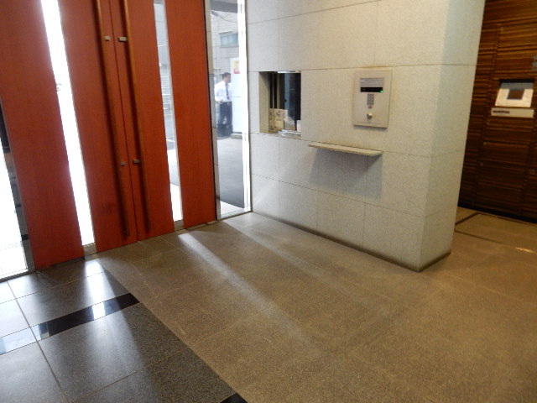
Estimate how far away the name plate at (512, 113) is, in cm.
370.1
